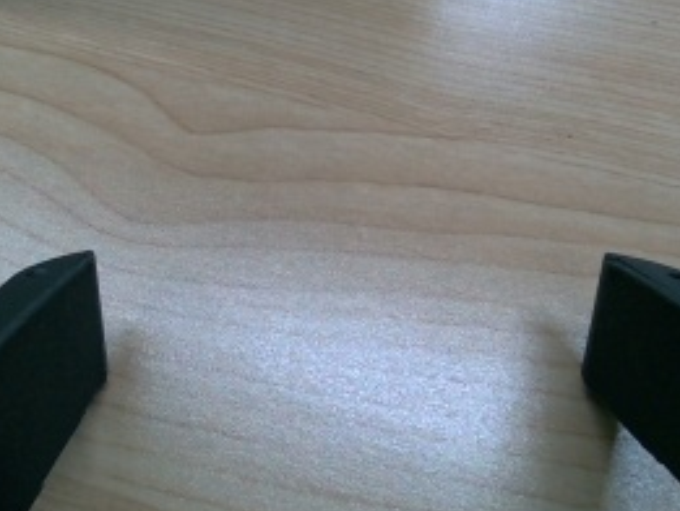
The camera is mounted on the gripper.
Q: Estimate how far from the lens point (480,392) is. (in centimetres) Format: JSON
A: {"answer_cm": 10.3}
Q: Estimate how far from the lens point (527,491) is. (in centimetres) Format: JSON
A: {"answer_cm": 9.6}
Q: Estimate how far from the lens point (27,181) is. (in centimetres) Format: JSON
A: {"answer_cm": 11.5}
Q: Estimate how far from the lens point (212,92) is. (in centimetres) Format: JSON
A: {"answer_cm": 12.9}
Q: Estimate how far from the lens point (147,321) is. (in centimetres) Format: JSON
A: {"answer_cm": 10.3}
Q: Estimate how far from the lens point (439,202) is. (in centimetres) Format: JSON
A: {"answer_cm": 12.1}
